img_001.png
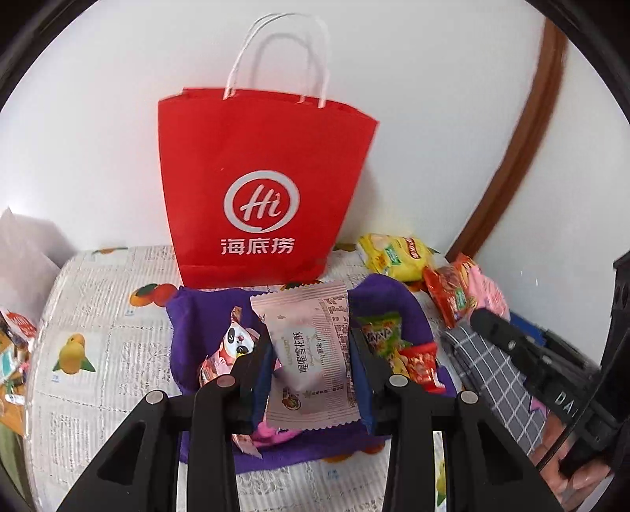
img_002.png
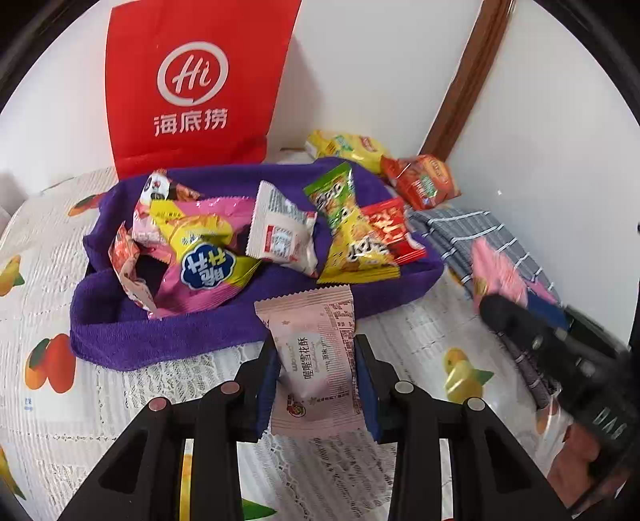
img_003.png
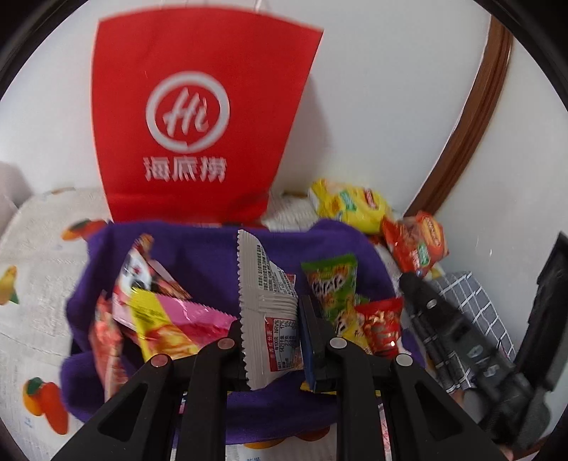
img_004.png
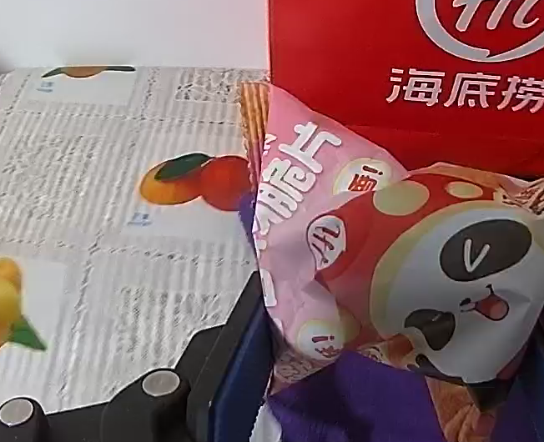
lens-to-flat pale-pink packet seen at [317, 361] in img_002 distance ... 10.5 cm
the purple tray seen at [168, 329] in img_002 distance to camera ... 13.1 cm
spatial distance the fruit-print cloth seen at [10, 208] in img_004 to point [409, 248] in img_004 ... 32.4 cm
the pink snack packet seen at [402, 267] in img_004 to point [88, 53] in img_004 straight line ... 39.9 cm
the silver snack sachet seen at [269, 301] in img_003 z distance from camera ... 8.7 cm
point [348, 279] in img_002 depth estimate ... 21.3 cm
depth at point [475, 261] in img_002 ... 11.0 cm
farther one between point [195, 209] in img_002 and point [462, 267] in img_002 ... point [462, 267] in img_002
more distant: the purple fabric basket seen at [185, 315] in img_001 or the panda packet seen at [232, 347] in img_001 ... the purple fabric basket
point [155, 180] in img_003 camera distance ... 21.2 cm
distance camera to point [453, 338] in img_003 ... 7.8 cm
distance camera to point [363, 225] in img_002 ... 21.7 cm
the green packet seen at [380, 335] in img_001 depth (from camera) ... 30.8 cm
